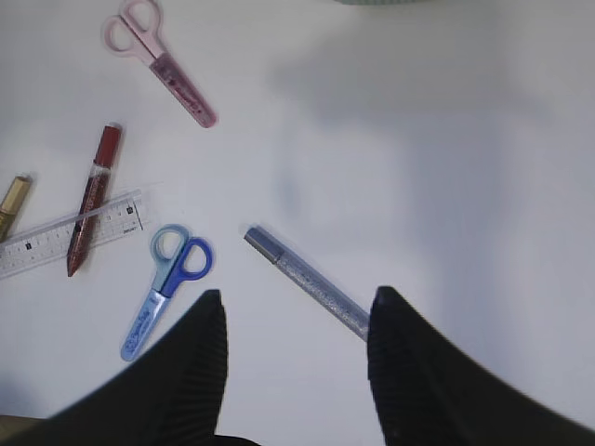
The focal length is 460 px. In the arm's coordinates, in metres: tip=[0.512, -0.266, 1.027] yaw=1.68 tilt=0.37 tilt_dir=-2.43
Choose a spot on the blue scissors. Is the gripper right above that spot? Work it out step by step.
Blue scissors: pixel (172, 273)
Going straight down, the gripper lands at: (354, 202)
Error right in the picture ≈ -0.148 m
Error up in the picture ≈ -0.060 m
Picture right, in the arm's axes = (cos(yaw), sin(yaw)) = (cos(1.68), sin(1.68)) = (-0.109, 0.994)
Picture up, in the arm's axes = (-sin(yaw), cos(yaw)) = (-0.994, -0.109)
Move = error right × picture right + error up × picture up = -0.148 × (-0.109, 0.994) + (-0.060) × (-0.994, -0.109) = (0.076, -0.141) m
New position = tip + move = (0.512, -0.266) + (0.076, -0.141) = (0.588, -0.407) m
Distance to move = √(0.076² + (-0.141)²) = 0.160 m
Lined up (within 0.02 m)? 0.160 ≥ 0.02, so no
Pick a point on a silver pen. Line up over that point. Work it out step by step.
Silver pen: pixel (304, 276)
Going straight down, the gripper lands at: (354, 202)
Error right in the picture ≈ -0.037 m
Error up in the picture ≈ -0.056 m
Picture right, in the arm's axes = (cos(yaw), sin(yaw)) = (cos(1.68), sin(1.68)) = (-0.109, 0.994)
Picture up, in the arm's axes = (-sin(yaw), cos(yaw)) = (-0.994, -0.109)
Move = error right × picture right + error up × picture up = -0.037 × (-0.109, 0.994) + (-0.056) × (-0.994, -0.109) = (0.060, -0.031) m
New position = tip + move = (0.512, -0.266) + (0.060, -0.031) = (0.572, -0.297) m
Distance to move = √(0.060² + (-0.031)²) = 0.068 m
Lined up already (within 0.02 m)? 0.068 ≥ 0.02, so no
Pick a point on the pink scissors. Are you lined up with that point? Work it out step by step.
Pink scissors: pixel (145, 46)
Going straight down, the gripper lands at: (354, 202)
Error right in the picture ≈ -0.172 m
Error up in the picture ≈ 0.123 m
Picture right, in the arm's axes = (cos(yaw), sin(yaw)) = (cos(1.68), sin(1.68)) = (-0.109, 0.994)
Picture up, in the arm's axes = (-sin(yaw), cos(yaw)) = (-0.994, -0.109)
Move = error right × picture right + error up × picture up = -0.172 × (-0.109, 0.994) + 0.123 × (-0.994, -0.109) = (-0.104, -0.184) m
New position = tip + move = (0.512, -0.266) + (-0.104, -0.184) = (0.408, -0.450) m
Distance to move = √((-0.104)² + (-0.184)²) = 0.211 m
Lined up (within 0.02 m)? 0.211 ≥ 0.02, so no
